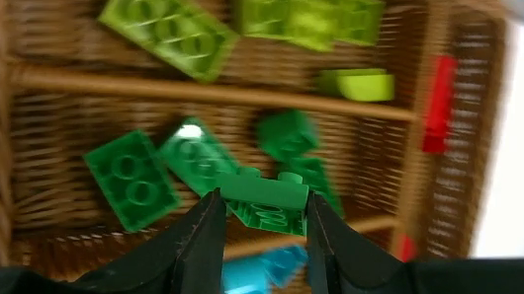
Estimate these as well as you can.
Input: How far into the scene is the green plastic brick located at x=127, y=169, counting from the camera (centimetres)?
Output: 20.6 centimetres
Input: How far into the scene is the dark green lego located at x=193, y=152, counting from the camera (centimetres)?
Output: 23.4 centimetres
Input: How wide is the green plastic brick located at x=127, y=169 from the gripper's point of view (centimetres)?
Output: 3.2 centimetres
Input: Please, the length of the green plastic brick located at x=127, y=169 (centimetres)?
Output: 4.9 centimetres
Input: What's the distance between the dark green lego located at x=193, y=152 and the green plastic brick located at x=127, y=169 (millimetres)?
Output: 41 millimetres
